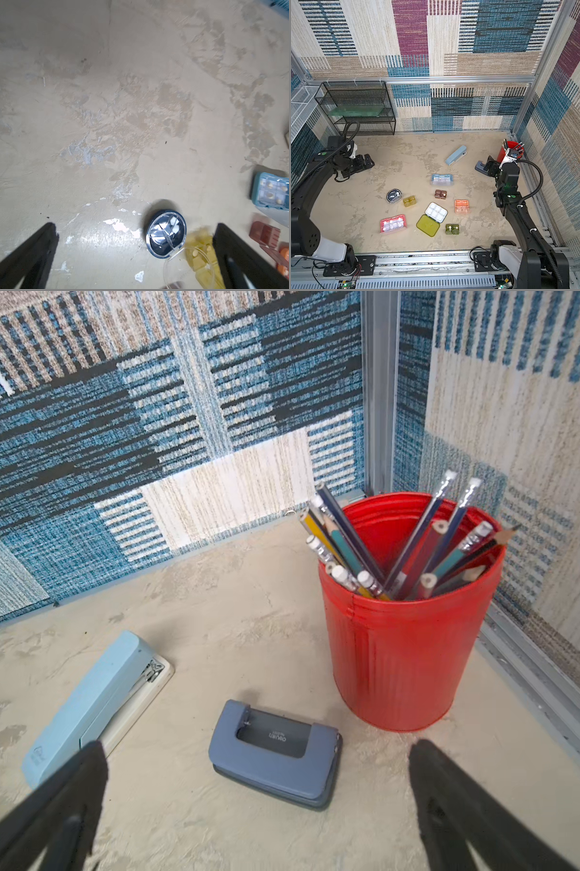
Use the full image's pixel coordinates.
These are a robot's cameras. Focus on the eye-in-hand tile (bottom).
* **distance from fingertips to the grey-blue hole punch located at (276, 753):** 0.20 meters
